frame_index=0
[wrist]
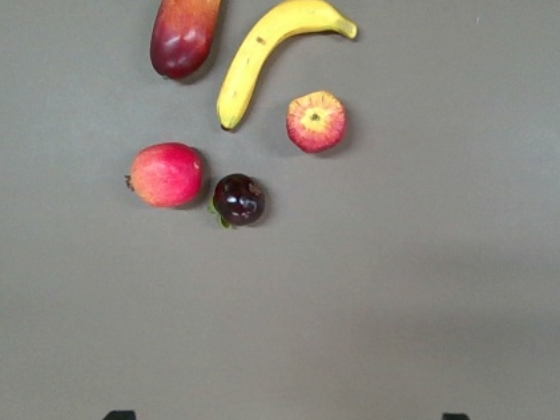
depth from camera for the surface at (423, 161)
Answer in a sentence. The camera is 61.9 centimeters from the surface at (423, 161).
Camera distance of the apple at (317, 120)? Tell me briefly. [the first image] Somewhere near 56.8 centimeters.
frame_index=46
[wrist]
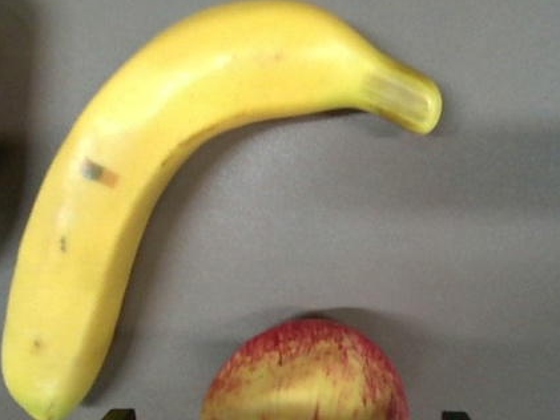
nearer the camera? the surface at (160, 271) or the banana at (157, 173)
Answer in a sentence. The banana at (157, 173) is closest.
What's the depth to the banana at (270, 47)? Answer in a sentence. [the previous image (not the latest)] It's 59.9 centimeters away.
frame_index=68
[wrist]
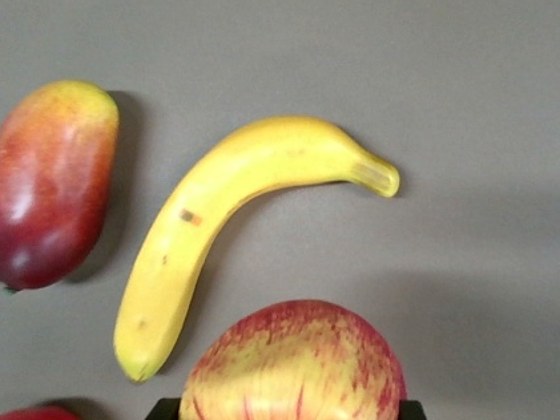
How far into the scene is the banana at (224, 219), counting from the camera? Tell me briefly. Close to 27.8 centimeters.
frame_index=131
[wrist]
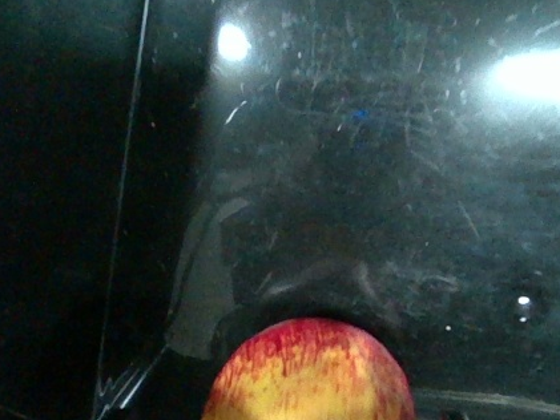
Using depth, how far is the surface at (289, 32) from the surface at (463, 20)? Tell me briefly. approx 5.5 centimeters
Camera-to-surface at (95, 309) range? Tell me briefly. Roughly 19.5 centimeters.
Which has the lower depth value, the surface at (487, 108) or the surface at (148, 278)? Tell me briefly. Closer: the surface at (487, 108)
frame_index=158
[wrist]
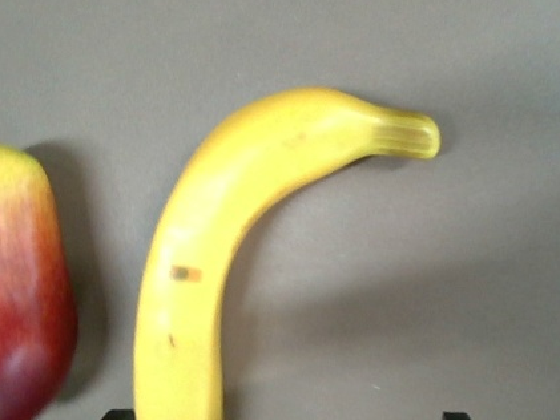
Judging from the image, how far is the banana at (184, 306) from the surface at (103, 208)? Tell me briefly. Roughly 7.2 centimeters in a straight line.
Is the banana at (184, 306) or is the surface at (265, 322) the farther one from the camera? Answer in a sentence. The surface at (265, 322) is the farther one.
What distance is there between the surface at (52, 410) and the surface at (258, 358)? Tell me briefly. Around 10.6 centimeters.
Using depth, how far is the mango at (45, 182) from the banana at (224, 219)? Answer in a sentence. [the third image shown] The distance is about 9.3 centimeters.
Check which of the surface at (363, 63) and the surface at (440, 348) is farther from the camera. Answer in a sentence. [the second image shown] My answer is the surface at (440, 348).
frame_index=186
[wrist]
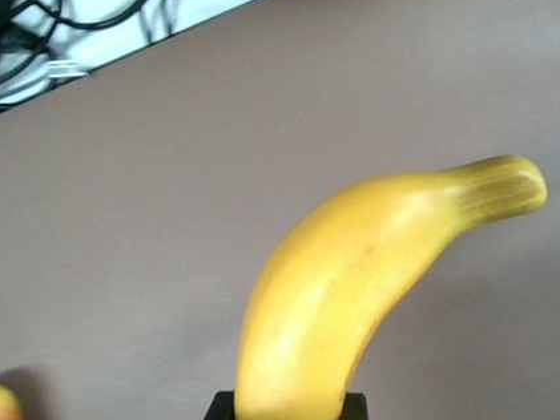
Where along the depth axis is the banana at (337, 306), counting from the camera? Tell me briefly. Close to 13.1 centimeters.
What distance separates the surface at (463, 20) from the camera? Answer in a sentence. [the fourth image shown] The surface at (463, 20) sits about 15.9 centimeters away.
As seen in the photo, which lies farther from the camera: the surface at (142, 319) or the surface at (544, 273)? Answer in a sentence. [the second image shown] The surface at (142, 319) is the more distant one.
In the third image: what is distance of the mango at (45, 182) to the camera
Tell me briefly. 27.7 centimeters or so.
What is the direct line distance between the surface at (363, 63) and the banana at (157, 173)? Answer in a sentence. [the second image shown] It's about 7.5 centimeters.
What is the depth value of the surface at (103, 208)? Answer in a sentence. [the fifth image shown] I'd say 24.1 centimeters.
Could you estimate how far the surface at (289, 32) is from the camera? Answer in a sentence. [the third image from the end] It's roughly 17.0 centimeters from the lens.
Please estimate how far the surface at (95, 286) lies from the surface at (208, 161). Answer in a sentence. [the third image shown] It's about 12.1 centimeters.
